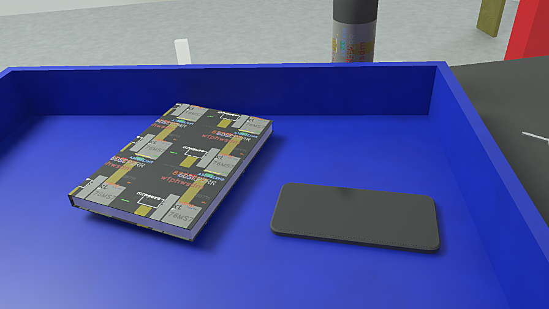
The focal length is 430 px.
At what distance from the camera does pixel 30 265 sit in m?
0.394

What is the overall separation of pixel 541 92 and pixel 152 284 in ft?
1.940

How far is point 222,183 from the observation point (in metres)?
0.441

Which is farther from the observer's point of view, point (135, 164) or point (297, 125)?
point (297, 125)

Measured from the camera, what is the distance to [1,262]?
399mm

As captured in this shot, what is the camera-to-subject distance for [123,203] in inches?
16.39

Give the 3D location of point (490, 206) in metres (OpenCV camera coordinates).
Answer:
(0.188, 0.045, 0.372)

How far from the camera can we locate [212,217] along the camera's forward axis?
435mm

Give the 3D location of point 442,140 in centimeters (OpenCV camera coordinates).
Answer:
(20.2, -1.7, 51.4)

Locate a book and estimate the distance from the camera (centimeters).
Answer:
(175, 170), 45.9 centimeters

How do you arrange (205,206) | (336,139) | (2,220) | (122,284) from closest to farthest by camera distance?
(122,284)
(205,206)
(2,220)
(336,139)

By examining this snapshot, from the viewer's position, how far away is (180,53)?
235.5cm

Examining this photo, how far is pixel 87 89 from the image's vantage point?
603 millimetres

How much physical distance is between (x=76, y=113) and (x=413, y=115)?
48.3cm

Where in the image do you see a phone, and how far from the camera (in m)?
(357, 217), 0.412 m

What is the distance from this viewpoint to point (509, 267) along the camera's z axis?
334mm

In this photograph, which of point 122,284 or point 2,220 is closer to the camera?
point 122,284

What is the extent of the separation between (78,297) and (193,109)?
282 mm
